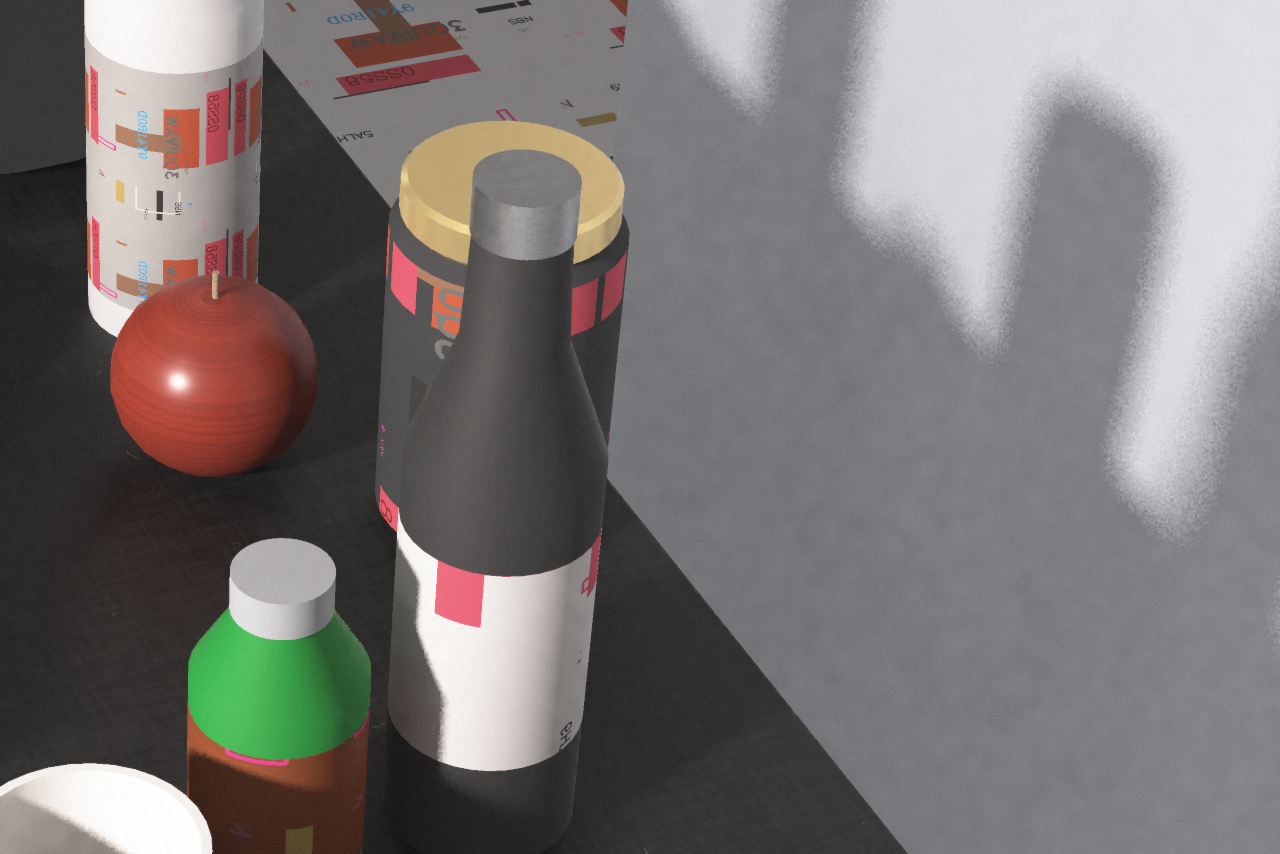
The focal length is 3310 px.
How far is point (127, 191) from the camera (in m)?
1.186
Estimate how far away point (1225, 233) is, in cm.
134.9
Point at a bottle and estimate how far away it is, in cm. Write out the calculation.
Position in the image: (280, 710)
Opposite edges: (188, 696), (369, 696)
Span in the image = 369 − 188 = 181 px
Real span ≈ 5.2 cm
Distance = focal length × real span ÷ span in the image = 3310 × 5.2 ÷ 181 = 95.1 cm
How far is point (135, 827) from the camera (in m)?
0.930
